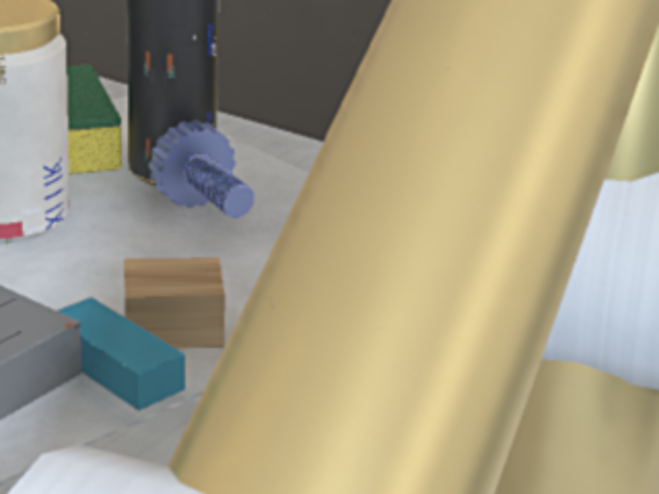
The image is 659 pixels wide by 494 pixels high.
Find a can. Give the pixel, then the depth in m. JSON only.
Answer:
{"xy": [169, 46], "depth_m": 0.811}

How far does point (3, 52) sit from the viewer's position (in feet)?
2.391

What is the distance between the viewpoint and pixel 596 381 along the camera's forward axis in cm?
47.0

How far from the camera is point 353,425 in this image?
279 mm

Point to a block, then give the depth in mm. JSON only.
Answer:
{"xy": [126, 357], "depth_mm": 647}

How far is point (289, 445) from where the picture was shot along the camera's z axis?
10.92 inches
